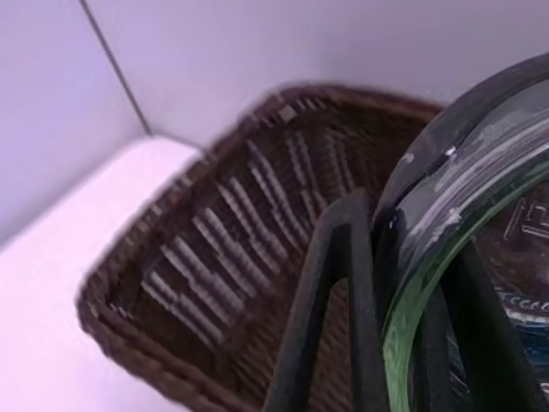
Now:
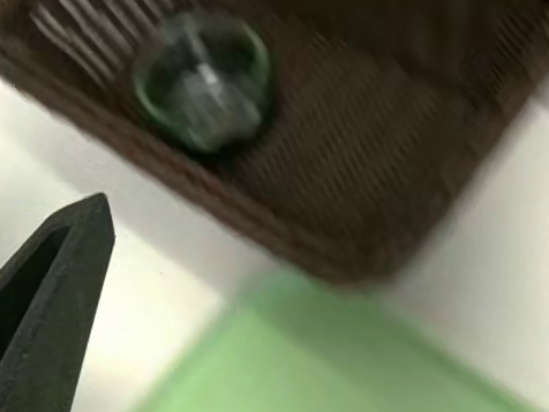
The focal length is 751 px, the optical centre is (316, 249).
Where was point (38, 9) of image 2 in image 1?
[148, 273]
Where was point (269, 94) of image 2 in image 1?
hidden
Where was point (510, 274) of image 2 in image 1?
out of view
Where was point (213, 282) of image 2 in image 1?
out of view
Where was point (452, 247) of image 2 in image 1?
out of view
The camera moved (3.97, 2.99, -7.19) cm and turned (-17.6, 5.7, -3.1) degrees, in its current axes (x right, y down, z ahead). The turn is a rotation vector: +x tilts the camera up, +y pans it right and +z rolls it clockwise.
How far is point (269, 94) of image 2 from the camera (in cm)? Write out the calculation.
Same point in image 1: hidden, so can't triangulate
Estimated depth ~ 45.7 cm
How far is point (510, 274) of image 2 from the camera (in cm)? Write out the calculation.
Same point in image 1: out of view, so can't triangulate
Estimated depth ~ 41.5 cm
